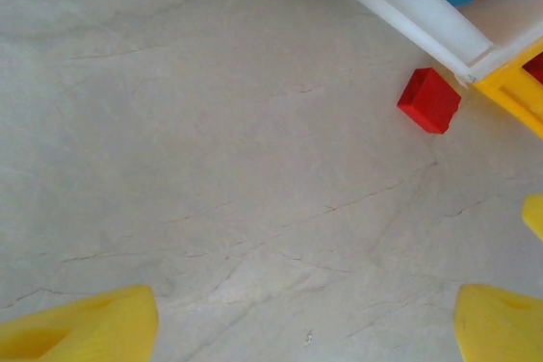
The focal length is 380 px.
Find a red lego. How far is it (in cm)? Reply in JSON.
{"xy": [428, 100], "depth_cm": 25.9}
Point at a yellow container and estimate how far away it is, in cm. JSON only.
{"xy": [510, 86], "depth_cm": 26.4}
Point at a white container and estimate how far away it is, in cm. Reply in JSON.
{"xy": [516, 7], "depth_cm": 23.7}
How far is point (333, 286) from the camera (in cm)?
26.3
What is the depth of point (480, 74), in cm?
24.9
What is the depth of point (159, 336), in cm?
21.0
